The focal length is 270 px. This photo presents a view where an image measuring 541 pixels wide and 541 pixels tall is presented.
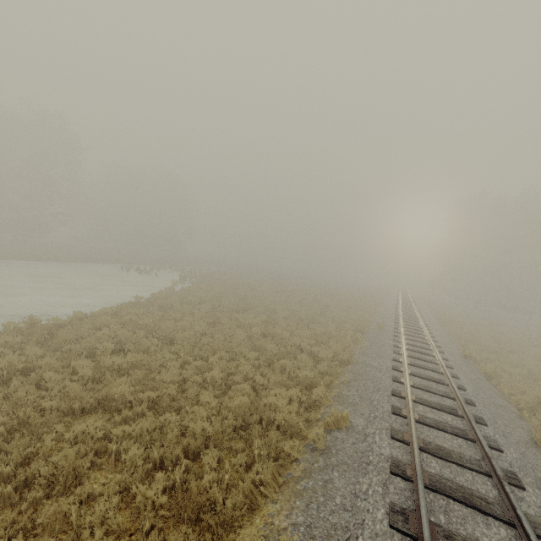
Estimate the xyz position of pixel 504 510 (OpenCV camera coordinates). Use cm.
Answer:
(414, 424, 479)

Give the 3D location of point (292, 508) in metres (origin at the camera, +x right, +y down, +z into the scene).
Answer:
(0.36, 4.00, 4.55)

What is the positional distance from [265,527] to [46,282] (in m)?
24.5

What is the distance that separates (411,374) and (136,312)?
44.2ft

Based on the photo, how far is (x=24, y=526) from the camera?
3.93 meters

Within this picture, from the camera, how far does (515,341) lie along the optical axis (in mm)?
21766

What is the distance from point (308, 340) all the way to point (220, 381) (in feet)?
21.7

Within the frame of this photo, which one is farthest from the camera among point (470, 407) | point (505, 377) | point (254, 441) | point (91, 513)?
point (505, 377)

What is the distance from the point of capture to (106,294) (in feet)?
65.4

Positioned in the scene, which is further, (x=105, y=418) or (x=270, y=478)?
(x=105, y=418)

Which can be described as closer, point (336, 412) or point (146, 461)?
point (146, 461)

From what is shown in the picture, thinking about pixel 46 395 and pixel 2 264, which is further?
pixel 2 264

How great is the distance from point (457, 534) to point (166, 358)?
9151 mm

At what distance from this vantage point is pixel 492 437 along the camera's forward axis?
23.4 ft

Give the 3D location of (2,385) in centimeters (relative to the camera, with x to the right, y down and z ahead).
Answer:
(-716, 309, 724)

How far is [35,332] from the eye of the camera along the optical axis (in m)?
10.0

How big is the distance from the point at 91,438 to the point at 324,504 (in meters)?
4.92

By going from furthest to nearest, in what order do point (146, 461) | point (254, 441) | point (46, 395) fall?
1. point (46, 395)
2. point (254, 441)
3. point (146, 461)

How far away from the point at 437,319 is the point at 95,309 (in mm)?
28944

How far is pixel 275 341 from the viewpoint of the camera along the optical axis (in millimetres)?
12750

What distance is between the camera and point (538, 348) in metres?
21.1
